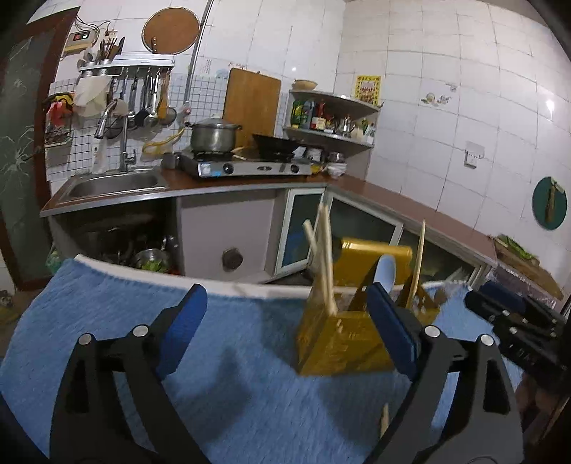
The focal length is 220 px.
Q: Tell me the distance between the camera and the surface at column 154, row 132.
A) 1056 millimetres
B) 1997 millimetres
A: A
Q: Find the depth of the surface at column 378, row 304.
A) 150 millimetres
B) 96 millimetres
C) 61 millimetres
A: B
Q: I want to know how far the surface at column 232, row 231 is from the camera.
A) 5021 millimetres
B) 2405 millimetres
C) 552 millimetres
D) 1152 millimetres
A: D
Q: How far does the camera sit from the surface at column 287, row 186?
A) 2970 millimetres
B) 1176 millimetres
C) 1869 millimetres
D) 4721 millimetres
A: B
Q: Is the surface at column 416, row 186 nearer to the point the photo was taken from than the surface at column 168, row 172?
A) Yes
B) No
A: B
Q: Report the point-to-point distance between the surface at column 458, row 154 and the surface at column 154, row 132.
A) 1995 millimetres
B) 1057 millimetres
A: A
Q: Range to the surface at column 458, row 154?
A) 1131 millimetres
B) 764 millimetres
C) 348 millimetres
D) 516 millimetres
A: A
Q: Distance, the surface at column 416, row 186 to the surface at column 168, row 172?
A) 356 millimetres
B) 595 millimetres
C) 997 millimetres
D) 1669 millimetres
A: D
